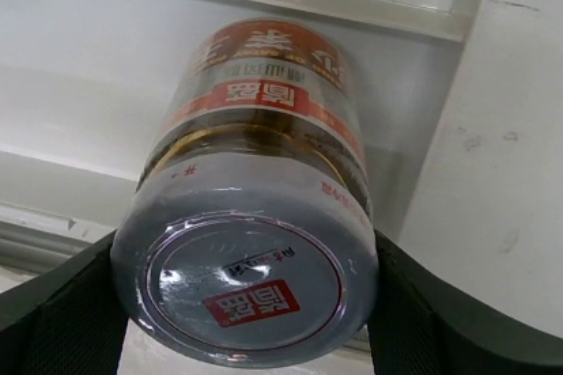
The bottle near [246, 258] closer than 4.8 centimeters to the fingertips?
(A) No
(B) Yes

B

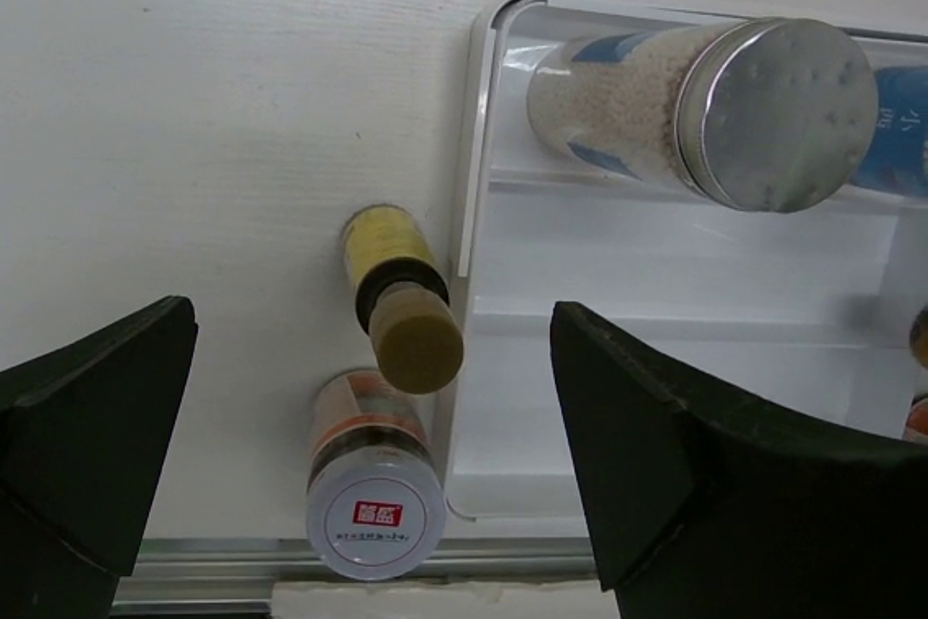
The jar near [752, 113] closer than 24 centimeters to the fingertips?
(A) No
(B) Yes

B

